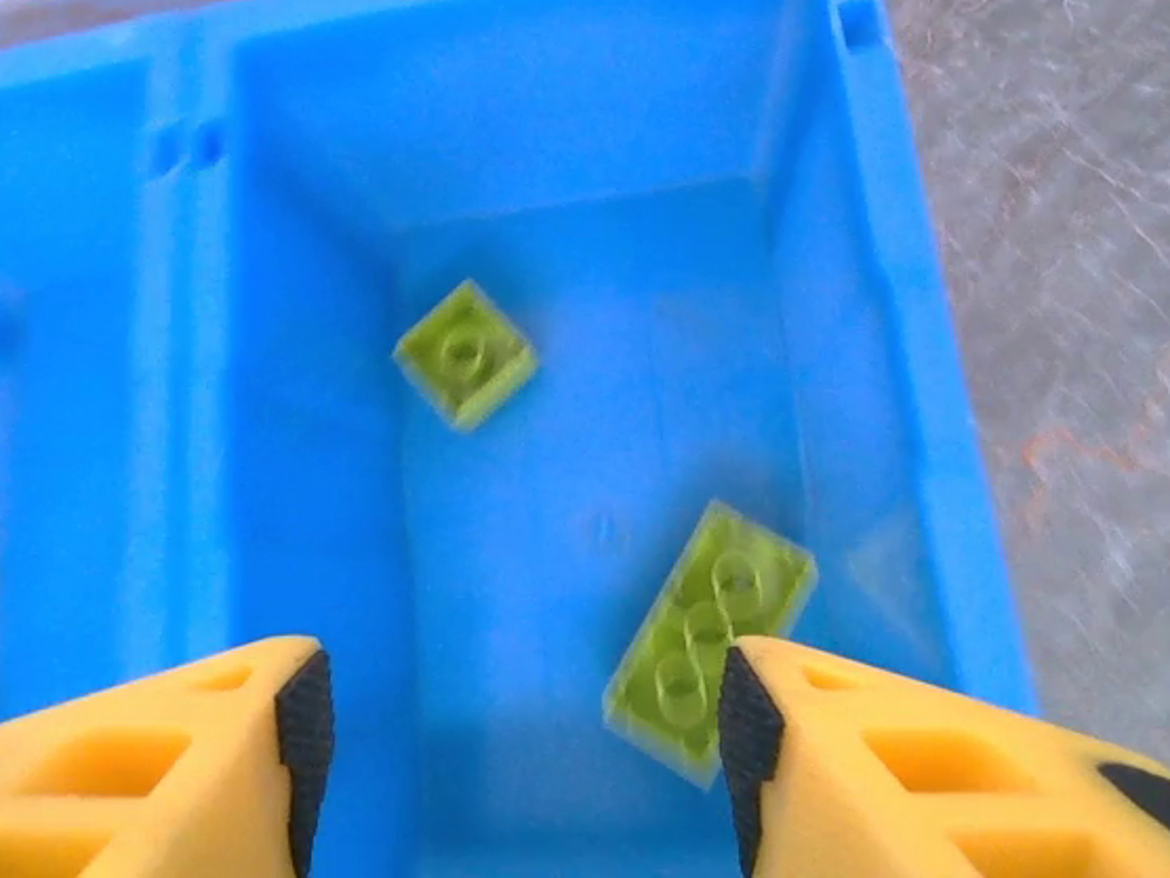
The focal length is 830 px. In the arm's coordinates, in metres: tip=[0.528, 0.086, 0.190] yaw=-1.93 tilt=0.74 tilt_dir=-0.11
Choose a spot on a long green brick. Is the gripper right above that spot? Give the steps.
Long green brick: at (710, 643)
Spot straight below the gripper: (637, 621)
Gap right in the image ≈ 0.019 m
Gap up in the image ≈ -0.006 m
Image right, in the arm's axes = (cos(yaw), sin(yaw)) = (cos(-1.93), sin(-1.93)) = (-0.352, -0.936)
Image up, in the arm's axes = (-sin(yaw), cos(yaw)) = (0.936, -0.352)
Move = gap right · image right + gap up · image up = 0.019 · (-0.352, -0.936) + (-0.006) · (0.936, -0.352) = (-0.012, -0.016) m
Goal = tip + move = (0.528, 0.086) + (-0.012, -0.016) = (0.516, 0.070) m
Distance to move = √((-0.012)² + (-0.016)²) = 0.02000 m
Lined up (within 0.02 m)? 0.02000 ≥ 0.02, so no
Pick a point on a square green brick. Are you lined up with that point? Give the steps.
Square green brick: at (464, 354)
Spot straight below the gripper: (637, 621)
Gap right in the image ≈ -0.051 m
Gap up in the image ≈ 0.079 m
Image right, in the arm's axes = (cos(yaw), sin(yaw)) = (cos(-1.93), sin(-1.93)) = (-0.352, -0.936)
Image up, in the arm's axes = (-sin(yaw), cos(yaw)) = (0.936, -0.352)
Move = gap right · image right + gap up · image up = -0.051 · (-0.352, -0.936) + 0.079 · (0.936, -0.352) = (0.092, 0.020) m
Goal = tip + move = (0.528, 0.086) + (0.092, 0.020) = (0.620, 0.106) m
Distance to move = √(0.092² + 0.020²) = 0.094 m
Lined up (within 0.02 m)? 0.094 ≥ 0.02, so no
